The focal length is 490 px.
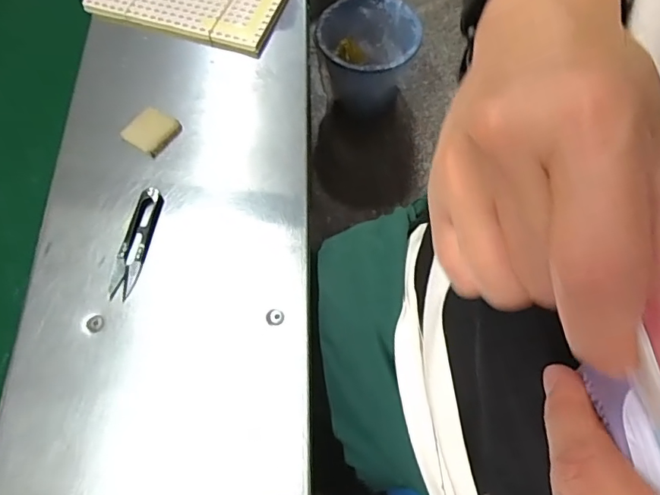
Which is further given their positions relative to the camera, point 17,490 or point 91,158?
point 91,158

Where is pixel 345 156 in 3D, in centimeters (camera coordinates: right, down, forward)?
(4.0, -24.1, 129.5)

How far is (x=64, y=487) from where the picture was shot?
357 millimetres

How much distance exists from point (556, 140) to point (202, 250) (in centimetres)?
35.0

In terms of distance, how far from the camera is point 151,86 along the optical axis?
49.0 cm

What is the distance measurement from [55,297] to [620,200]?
42.8cm

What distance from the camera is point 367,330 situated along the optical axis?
378 millimetres

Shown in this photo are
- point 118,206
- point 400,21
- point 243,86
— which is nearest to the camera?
point 118,206

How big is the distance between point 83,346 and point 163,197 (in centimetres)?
14.5

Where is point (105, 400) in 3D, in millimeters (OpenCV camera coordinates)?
(-175, 119, 381)

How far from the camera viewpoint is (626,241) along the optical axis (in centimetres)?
11.0

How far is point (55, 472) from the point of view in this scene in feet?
1.179

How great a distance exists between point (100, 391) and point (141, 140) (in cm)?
23.3

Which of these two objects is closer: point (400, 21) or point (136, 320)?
point (136, 320)

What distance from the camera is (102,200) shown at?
44.8 cm

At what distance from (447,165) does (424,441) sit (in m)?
0.184

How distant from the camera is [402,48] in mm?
1187

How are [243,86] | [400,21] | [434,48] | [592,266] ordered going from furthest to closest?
1. [434,48]
2. [400,21]
3. [243,86]
4. [592,266]

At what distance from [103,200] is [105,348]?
0.448ft

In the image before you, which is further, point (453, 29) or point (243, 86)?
point (453, 29)

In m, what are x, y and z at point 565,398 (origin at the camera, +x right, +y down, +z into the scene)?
(0.073, 0.047, 0.153)

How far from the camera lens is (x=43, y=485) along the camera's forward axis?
35.6 cm

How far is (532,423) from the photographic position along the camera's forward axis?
0.667ft
